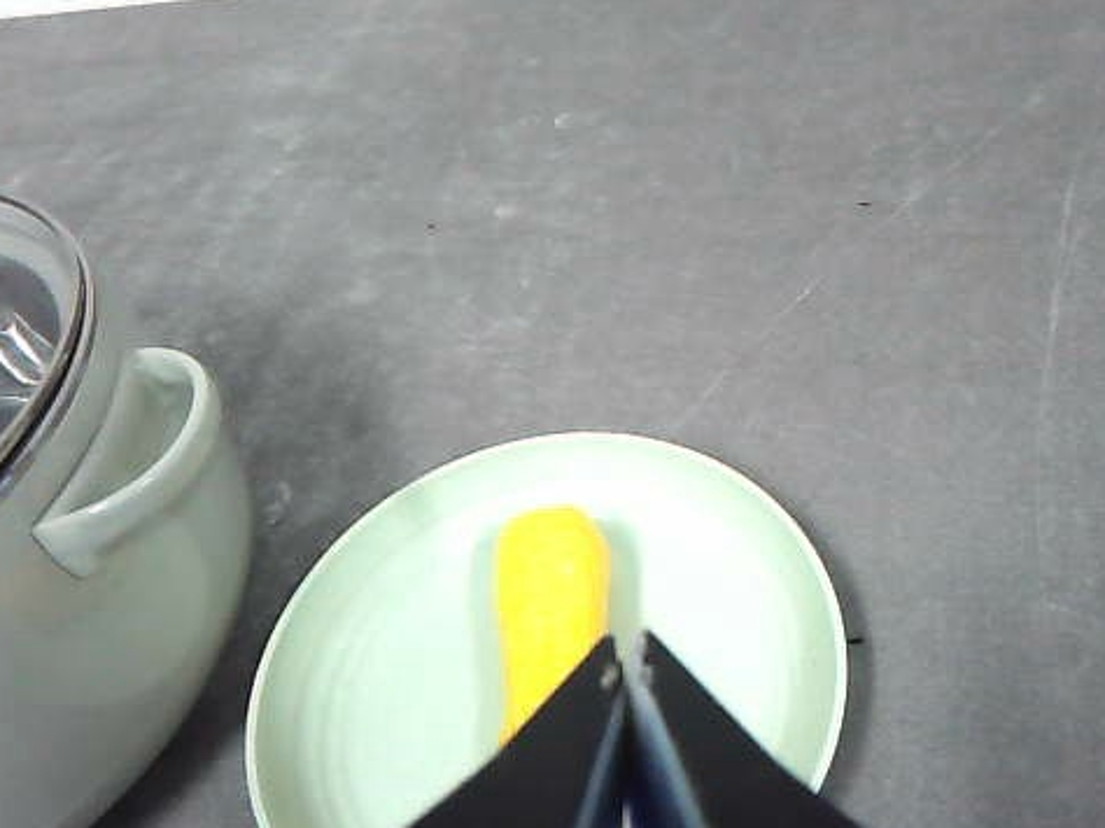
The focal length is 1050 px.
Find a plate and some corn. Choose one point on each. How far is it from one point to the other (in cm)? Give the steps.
Plate: pixel (364, 696), depth ≈ 37.2 cm
Corn: pixel (551, 602), depth ≈ 34.4 cm
Difference in the image plane ≈ 7.7 cm
Depth difference = 37.2 - 34.4 = 2.8 cm
Distance = √(difference in the image plane² + depth difference²) = √(7.7² + 2.8²) = 8.2 cm
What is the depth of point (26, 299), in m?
0.389
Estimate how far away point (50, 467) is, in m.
0.295
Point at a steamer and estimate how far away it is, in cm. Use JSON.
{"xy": [66, 602], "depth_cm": 30.2}
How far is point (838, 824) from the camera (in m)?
0.086
